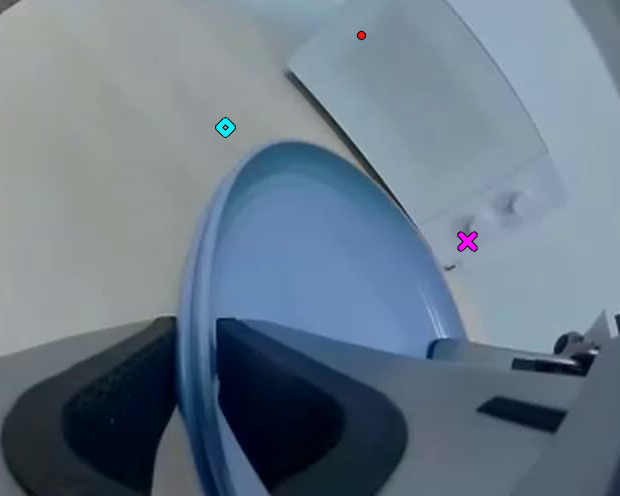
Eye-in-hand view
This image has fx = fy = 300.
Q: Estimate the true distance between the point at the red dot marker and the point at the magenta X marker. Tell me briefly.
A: 36.8 centimeters
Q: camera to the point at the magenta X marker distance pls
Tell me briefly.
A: Roughly 53.2 centimeters from the viewpoint.
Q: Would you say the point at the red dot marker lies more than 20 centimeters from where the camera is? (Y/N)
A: Y
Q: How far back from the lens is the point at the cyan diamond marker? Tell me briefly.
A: Around 29.0 centimeters.
